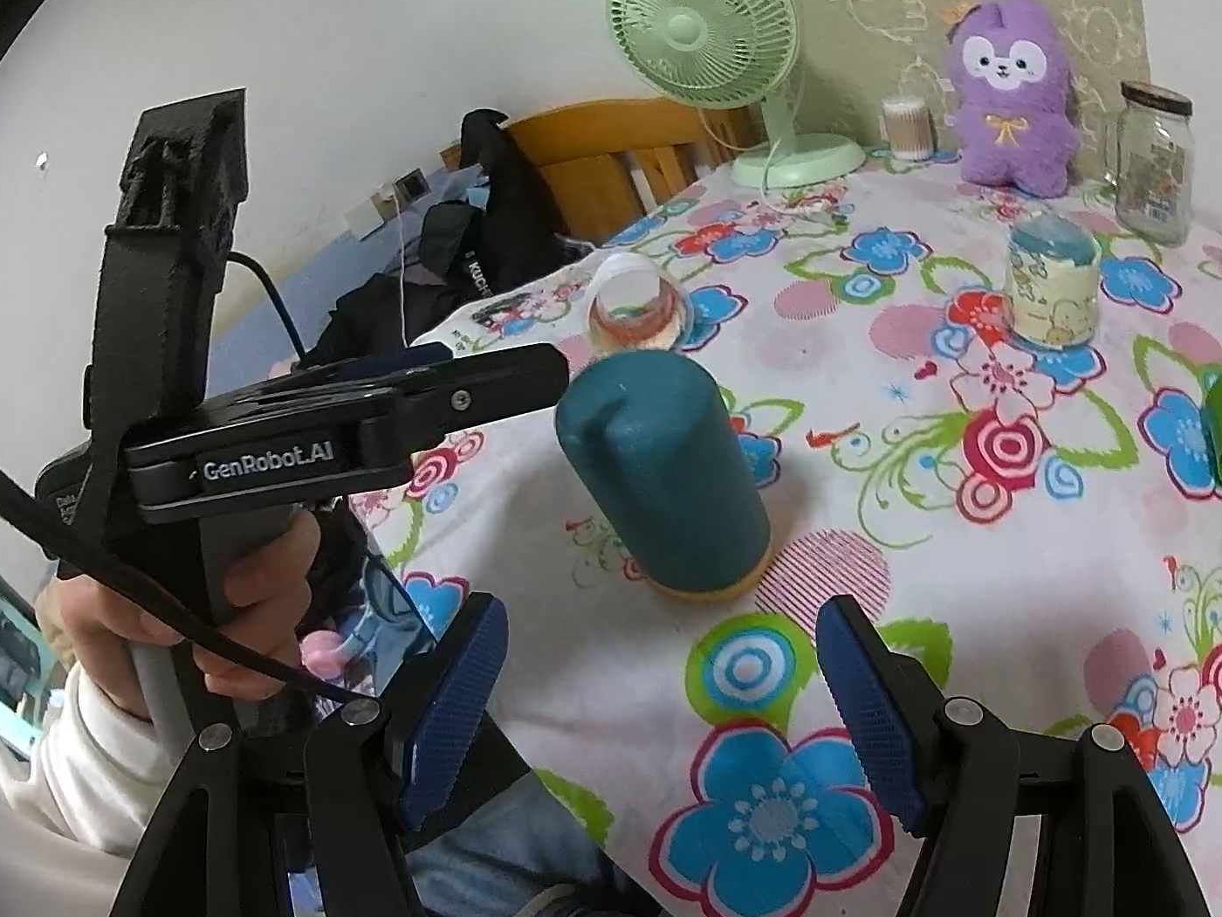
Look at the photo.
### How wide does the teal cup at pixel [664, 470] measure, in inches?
The teal cup at pixel [664, 470] measures 2.2 in across.

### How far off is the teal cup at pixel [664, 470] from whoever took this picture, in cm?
The range from the camera to the teal cup at pixel [664, 470] is 17.7 cm.

